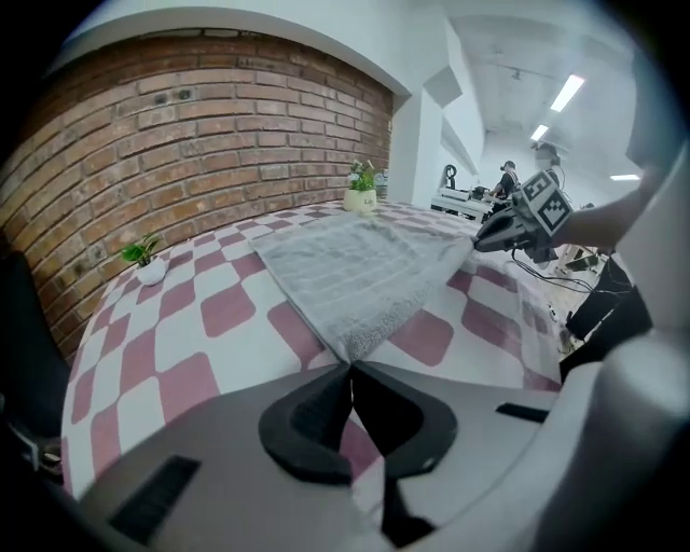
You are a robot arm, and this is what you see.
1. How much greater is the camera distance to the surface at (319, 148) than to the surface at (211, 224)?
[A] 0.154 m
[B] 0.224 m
[A]
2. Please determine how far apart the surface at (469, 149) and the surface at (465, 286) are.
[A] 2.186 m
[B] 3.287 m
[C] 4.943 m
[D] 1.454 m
[B]
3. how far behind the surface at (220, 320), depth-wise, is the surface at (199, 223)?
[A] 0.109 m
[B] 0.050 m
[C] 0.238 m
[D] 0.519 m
[C]
